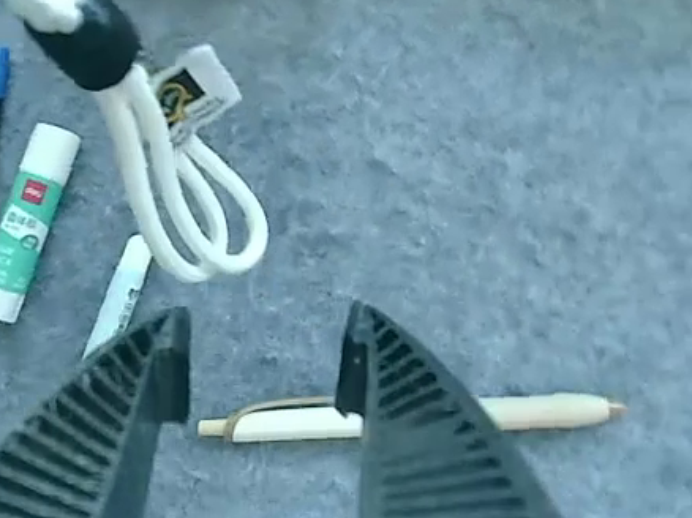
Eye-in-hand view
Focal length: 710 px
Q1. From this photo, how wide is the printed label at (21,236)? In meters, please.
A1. 0.019 m

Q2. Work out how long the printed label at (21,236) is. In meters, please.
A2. 0.048 m

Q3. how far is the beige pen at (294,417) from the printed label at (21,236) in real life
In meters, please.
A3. 0.132 m

